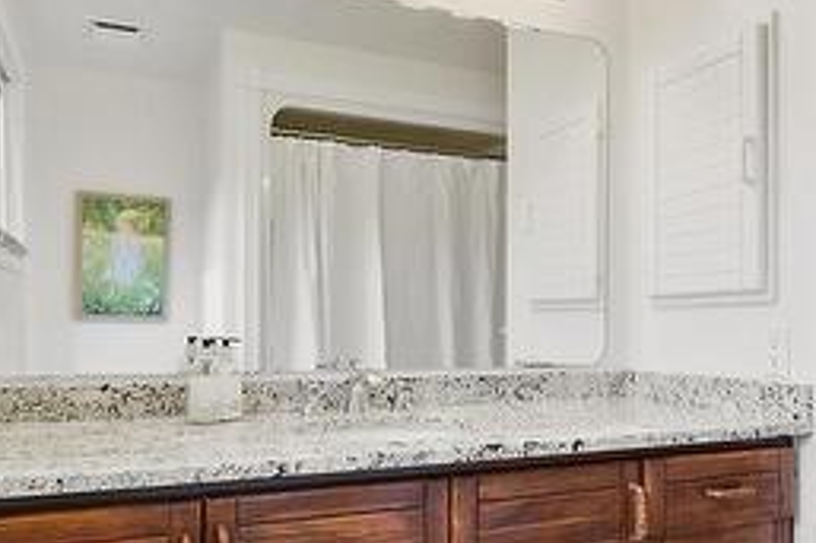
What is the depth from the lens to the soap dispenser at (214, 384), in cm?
167.5
